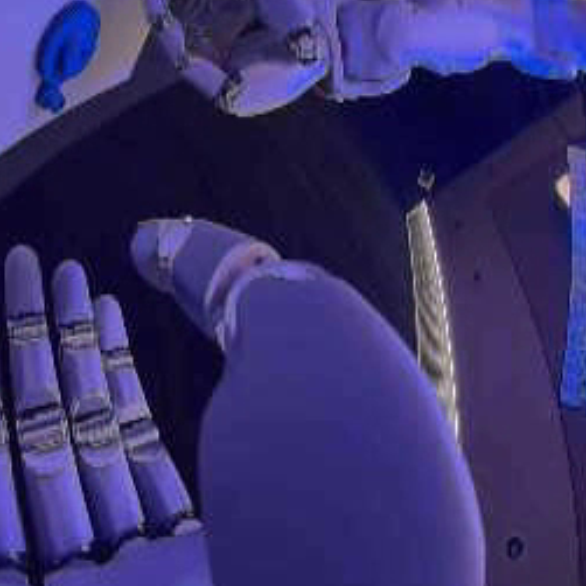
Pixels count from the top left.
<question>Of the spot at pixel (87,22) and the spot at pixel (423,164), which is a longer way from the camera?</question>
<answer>It's the spot at pixel (423,164).</answer>
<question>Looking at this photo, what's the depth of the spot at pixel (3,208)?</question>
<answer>Estimated at 22.1 centimeters.</answer>
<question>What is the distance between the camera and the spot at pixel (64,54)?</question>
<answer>The depth is 17.2 centimeters.</answer>
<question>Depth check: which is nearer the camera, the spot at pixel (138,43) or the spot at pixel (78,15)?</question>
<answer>The spot at pixel (78,15).</answer>
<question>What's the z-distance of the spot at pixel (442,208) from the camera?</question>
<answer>284.5 centimeters, roughly.</answer>
